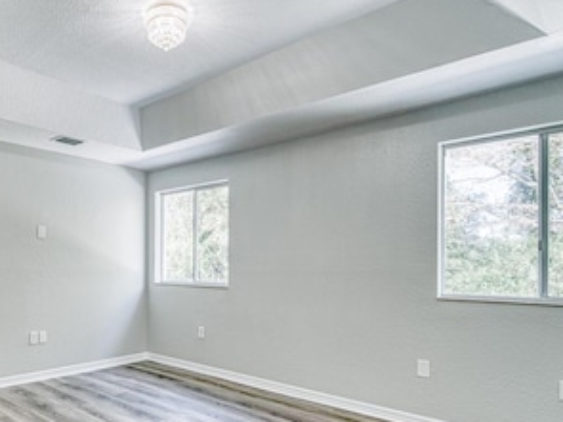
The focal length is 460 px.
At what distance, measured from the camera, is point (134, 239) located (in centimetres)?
527

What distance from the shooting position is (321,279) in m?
4.18

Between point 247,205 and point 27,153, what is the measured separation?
7.31ft

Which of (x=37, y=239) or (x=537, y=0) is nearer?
(x=537, y=0)

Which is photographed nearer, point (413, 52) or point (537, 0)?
point (537, 0)

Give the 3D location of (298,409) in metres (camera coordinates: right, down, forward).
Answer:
(0.12, 1.65, 3.80)

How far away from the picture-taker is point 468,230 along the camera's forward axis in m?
3.72

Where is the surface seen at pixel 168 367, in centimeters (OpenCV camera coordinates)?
(-128, 178, 493)

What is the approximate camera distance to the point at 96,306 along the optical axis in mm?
4713

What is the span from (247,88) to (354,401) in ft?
8.66

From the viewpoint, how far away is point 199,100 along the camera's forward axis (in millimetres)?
4060

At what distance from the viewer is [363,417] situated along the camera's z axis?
3752mm

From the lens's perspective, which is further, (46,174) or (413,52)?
(46,174)

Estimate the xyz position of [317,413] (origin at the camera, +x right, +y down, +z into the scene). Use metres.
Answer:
(0.26, 1.65, 3.74)

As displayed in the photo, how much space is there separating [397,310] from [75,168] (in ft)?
11.1

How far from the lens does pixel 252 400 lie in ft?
13.0

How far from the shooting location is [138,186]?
17.7 ft

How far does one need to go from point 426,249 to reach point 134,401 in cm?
260

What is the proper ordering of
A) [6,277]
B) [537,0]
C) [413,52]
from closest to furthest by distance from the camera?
[537,0] → [413,52] → [6,277]

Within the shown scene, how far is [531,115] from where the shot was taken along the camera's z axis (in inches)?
140

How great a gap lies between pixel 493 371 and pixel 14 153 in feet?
14.1

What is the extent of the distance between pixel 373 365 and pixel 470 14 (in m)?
2.43

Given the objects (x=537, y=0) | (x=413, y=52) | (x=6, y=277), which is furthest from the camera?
(x=6, y=277)
